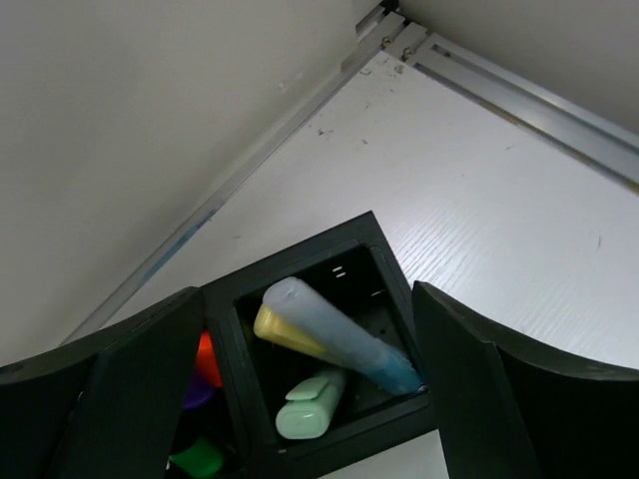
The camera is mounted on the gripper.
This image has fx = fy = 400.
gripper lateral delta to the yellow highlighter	left: 0.8 in
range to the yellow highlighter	7.7 in
